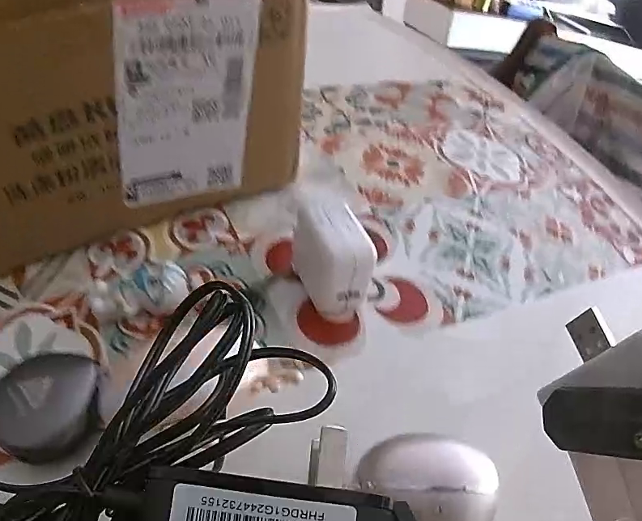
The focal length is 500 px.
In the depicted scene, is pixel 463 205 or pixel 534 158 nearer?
pixel 463 205

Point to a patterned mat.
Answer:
[469, 184]

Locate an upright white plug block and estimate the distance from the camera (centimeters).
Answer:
[336, 265], 23.7 centimeters

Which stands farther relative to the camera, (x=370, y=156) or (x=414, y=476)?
(x=370, y=156)

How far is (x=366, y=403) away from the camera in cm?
23.1

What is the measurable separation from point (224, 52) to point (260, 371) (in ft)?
0.555

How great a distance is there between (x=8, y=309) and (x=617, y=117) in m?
0.623

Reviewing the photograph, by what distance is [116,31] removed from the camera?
21.0 cm

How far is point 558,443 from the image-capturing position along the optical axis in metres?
0.132

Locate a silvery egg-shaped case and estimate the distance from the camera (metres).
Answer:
(430, 483), 0.175 metres

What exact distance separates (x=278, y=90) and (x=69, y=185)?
13.0cm

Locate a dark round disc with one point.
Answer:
[44,412]

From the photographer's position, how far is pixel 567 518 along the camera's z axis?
0.197m

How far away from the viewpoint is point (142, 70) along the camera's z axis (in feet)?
0.761

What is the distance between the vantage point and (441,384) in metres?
0.243

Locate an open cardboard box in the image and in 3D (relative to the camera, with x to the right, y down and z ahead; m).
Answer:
(98, 104), at (-0.109, -0.086, 0.231)

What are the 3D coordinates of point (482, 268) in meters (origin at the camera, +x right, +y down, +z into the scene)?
(0.103, 0.002, 0.309)

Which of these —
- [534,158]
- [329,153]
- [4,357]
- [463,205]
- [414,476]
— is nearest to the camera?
[414,476]

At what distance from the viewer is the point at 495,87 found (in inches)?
20.85

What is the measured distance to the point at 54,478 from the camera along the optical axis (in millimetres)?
184

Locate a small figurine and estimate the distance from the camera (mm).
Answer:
[146,293], 240 mm

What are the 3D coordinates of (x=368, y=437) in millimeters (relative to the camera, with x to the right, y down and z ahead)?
(23, 80, 218)

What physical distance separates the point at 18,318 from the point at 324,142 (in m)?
0.260
